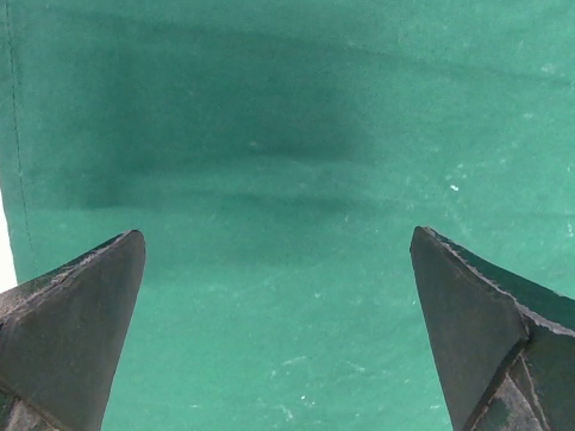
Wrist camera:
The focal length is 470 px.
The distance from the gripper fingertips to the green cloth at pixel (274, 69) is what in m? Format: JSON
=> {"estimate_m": 0.052}
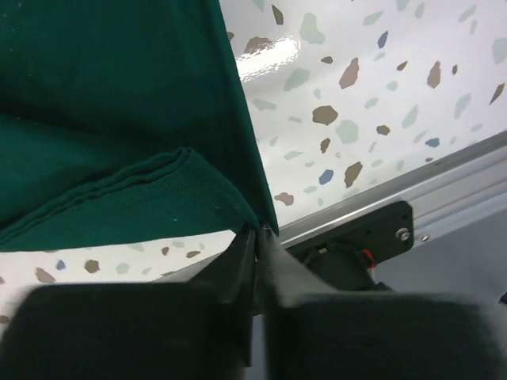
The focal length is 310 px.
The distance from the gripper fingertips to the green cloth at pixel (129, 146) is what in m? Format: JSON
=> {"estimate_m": 0.123}
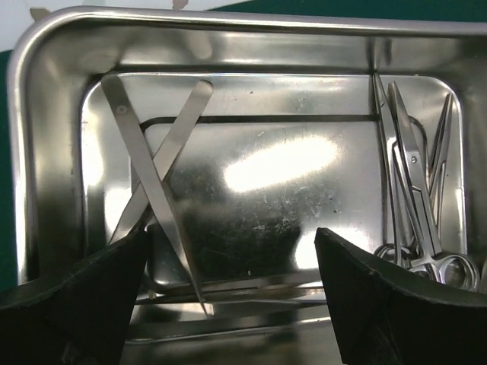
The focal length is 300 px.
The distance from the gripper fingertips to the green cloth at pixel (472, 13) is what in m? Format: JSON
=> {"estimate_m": 0.204}
